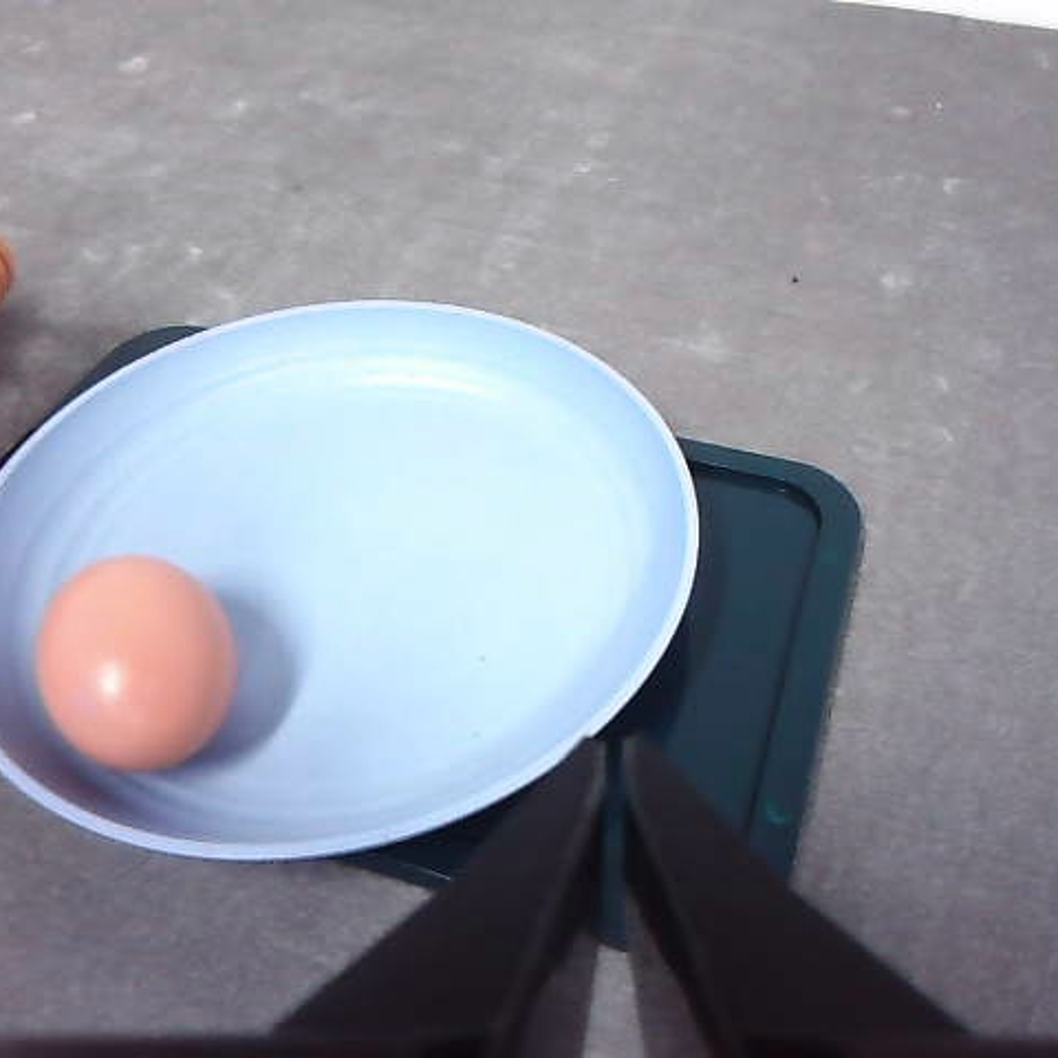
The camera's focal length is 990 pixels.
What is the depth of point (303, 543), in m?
0.30
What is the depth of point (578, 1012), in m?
0.09
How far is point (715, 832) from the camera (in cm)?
9.6
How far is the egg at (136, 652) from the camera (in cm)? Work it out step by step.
Actual size: about 5.2 cm
Edge pixels: (136, 556), (136, 768)
Apparent size = 768 - 556 = 212 px
Distance from the camera = focal length * actual size / apparent size = 990 * 5.2 / 212 = 24.3 cm
